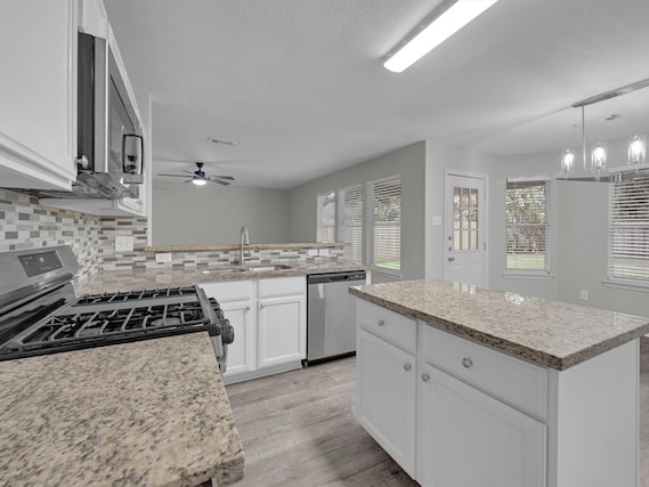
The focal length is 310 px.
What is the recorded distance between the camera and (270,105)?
9.27ft

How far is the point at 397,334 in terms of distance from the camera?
4.65 ft

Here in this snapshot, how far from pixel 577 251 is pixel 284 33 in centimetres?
454

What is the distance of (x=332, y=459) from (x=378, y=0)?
236 centimetres

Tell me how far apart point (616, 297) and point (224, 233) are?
7.34m

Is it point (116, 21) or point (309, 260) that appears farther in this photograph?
point (309, 260)

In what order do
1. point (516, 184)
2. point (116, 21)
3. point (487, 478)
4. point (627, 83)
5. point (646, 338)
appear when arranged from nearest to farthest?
point (487, 478) < point (116, 21) < point (627, 83) < point (646, 338) < point (516, 184)

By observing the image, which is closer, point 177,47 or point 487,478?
point 487,478

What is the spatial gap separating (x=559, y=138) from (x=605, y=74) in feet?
5.64

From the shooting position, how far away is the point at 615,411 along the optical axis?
102cm

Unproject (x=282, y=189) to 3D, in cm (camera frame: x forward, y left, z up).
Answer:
(825, 112, 143)

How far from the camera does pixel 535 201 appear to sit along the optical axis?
4.40 metres

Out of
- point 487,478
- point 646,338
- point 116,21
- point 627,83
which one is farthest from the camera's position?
point 646,338

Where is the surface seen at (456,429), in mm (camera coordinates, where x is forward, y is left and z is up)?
(1132, -491, -688)

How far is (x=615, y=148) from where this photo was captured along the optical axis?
378 cm

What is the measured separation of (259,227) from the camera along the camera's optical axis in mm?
8005

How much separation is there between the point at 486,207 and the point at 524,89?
211 cm

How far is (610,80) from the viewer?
7.38 feet

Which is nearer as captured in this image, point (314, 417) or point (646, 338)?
point (314, 417)

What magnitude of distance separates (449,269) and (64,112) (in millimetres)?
4023

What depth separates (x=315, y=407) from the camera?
2.11m

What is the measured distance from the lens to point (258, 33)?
1792 mm

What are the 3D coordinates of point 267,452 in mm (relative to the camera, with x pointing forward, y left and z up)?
(1693, 311, -1146)
